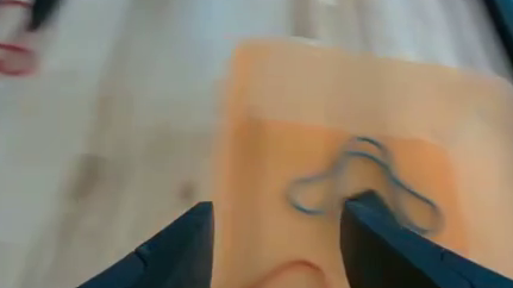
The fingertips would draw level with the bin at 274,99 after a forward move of 176 millimetres.
